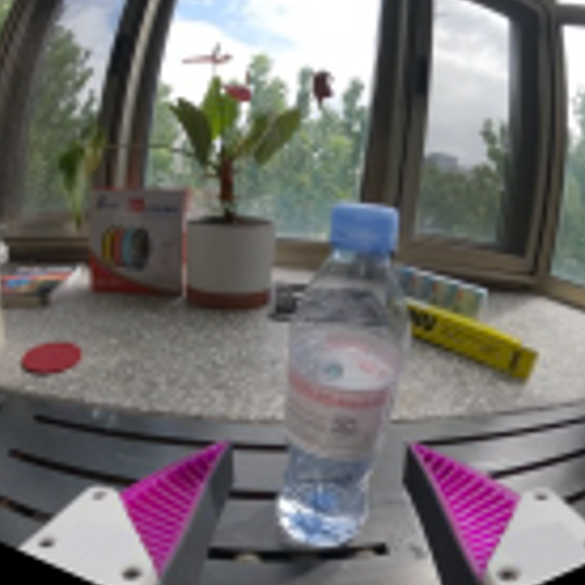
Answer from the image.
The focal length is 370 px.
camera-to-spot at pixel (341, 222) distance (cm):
17
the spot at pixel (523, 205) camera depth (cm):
103
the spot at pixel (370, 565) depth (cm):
19
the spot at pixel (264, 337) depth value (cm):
55
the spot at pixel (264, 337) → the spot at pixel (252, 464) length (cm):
28
